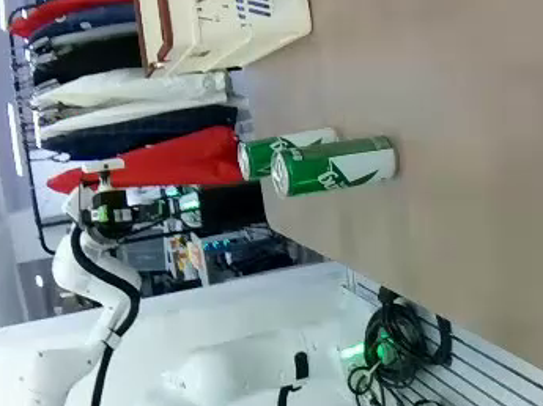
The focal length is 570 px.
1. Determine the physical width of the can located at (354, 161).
4.9 cm.
